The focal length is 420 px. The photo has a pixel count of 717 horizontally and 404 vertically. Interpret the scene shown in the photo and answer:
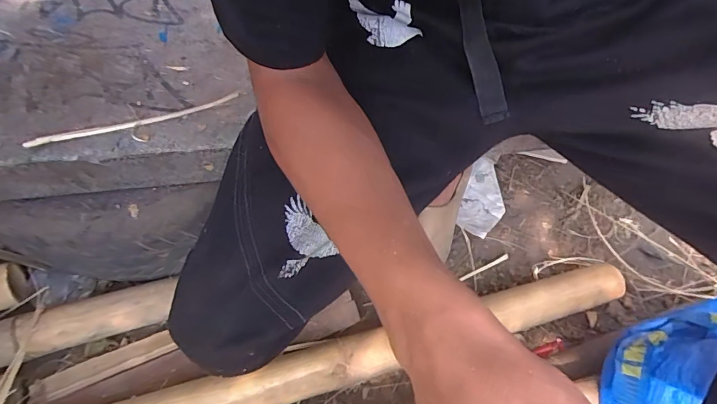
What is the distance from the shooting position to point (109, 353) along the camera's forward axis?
2.008 feet

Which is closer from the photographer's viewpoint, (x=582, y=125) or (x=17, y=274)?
(x=582, y=125)

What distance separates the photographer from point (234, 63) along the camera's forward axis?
0.51 metres

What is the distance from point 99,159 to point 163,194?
84 millimetres

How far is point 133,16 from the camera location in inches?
21.24

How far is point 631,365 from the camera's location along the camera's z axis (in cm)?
48.8

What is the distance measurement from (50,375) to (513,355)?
2.286ft

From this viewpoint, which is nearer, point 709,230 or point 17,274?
point 709,230

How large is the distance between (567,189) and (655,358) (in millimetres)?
383

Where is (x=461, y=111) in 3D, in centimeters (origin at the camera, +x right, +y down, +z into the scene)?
(10.3, -9.0, 41.5)

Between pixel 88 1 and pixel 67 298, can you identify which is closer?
pixel 88 1

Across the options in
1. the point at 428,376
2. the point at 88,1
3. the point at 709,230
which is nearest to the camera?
the point at 428,376

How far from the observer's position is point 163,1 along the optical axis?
56.3 cm

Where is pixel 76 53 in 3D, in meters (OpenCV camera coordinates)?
(-0.347, -0.182, 0.512)

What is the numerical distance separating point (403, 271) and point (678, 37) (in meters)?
0.34

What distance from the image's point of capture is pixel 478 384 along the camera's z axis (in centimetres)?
16.8

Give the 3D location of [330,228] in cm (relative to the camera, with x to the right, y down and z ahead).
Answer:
(-1.7, 1.6, 26.1)

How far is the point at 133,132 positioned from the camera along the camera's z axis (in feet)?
1.52

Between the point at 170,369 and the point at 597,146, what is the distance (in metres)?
0.59

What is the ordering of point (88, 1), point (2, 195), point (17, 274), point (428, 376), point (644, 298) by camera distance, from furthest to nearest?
point (644, 298) → point (17, 274) → point (88, 1) → point (2, 195) → point (428, 376)

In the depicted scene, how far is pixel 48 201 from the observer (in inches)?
19.76

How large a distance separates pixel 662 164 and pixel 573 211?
1.393ft

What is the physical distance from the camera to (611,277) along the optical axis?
65.4 centimetres
